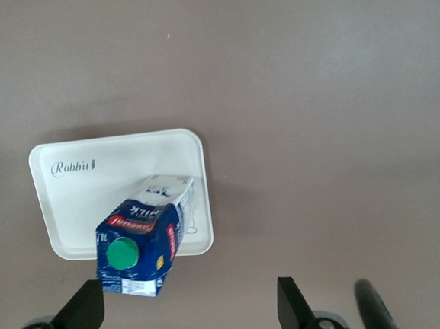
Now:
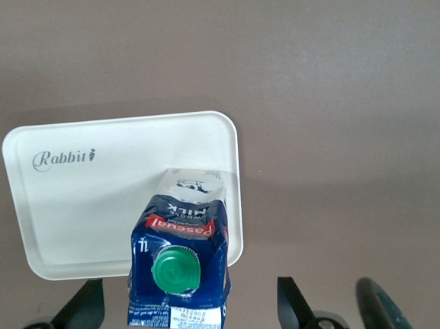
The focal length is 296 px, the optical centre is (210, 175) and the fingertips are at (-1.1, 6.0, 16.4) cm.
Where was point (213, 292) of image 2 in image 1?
[147, 270]
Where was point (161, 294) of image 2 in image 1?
[114, 270]
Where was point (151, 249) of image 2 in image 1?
[109, 239]
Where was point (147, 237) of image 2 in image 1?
[106, 231]
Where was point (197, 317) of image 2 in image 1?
[138, 286]
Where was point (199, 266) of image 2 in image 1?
[137, 252]
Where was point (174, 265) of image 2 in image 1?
[119, 251]
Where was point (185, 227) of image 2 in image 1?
[137, 224]
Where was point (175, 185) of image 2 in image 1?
[145, 191]
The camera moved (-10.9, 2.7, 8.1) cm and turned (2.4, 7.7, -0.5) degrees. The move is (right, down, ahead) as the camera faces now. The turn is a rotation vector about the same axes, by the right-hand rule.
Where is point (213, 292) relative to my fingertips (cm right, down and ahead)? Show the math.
Match in image 1: (147, 270)
Lens distortion: small
With the camera's turn undone = (147, 270) rotated by (-2.4, -7.7, 0.5) degrees = (102, 287)
Disparity in x = 102 − 213 = -111 px
Pixels from centre = 102 − 210 = -108 px
Depth = (focal length × move right − pixels from centre × move ahead) / disparity = (296 × (-10.9) − (-108) × 8.1) / (-111) = (-3226.4 − (-874.8)) / (-111) = -2351.6 / (-111) = 21.2 cm
Right of the camera = (x − centre x) × depth / focal length = (213 − 210) × 21.2 / 296 = 0.2 cm
Down from the camera = (y − centre y) × depth / focal length = (292 − 175) × 21.2 / 296 = 8.4 cm
Offset = (right, down, depth) − fingertips = (0.2, 8.4, 21.2) − (-1.1, 6.0, 16.4) = (1.3, 2.4, 4.8) cm
Between the fingers? no
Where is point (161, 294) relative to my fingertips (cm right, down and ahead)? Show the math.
Match in image 1: (114, 270)
Lens distortion: small
With the camera's turn undone = (114, 270) rotated by (-2.4, -7.7, 0.5) degrees = (65, 289)
Disparity in x = 65 − 161 = -96 px
Pixels from centre = 65 − 210 = -145 px
Depth = (focal length × move right − pixels from centre × move ahead) / disparity = (296 × (-10.9) − (-145) × 8.1) / (-96) = (-3226.4 − (-1174.5)) / (-96) = -2051.9 / (-96) = 21.4 cm
Right of the camera = (x − centre x) × depth / focal length = (161 − 210) × 21.4 / 296 = -3.5 cm
Down from the camera = (y − centre y) × depth / focal length = (294 − 175) × 21.4 / 296 = 8.6 cm
Offset = (right, down, depth) − fingertips = (-3.5, 8.6, 21.4) − (-1.1, 6.0, 16.4) = (-2.4, 2.6, 5.0) cm
Between the fingers? no
